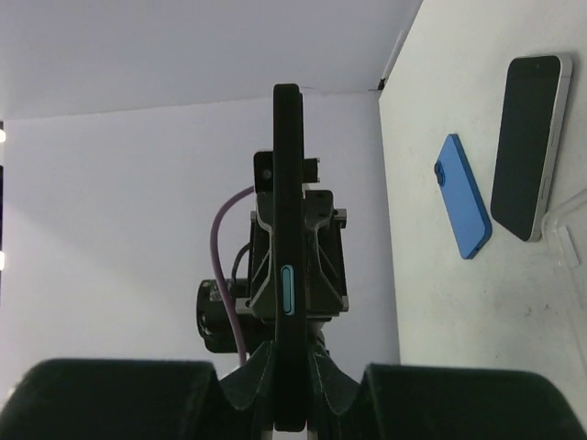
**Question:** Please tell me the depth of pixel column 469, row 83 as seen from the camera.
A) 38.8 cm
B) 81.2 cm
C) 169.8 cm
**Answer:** A

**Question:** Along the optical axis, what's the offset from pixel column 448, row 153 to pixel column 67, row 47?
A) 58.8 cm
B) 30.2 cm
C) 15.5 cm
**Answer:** C

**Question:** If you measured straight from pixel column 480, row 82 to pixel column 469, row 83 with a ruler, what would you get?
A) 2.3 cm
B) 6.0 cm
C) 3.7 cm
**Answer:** A

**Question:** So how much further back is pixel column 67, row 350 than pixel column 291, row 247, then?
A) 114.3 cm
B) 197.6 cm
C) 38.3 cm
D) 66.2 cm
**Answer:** D

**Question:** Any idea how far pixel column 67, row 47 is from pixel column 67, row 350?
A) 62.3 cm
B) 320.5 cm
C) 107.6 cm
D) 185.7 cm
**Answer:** A

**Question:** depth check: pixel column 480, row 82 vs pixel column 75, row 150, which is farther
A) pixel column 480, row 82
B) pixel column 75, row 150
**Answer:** B

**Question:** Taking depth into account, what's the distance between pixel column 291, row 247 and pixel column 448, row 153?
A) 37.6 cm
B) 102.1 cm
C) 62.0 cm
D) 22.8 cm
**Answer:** A

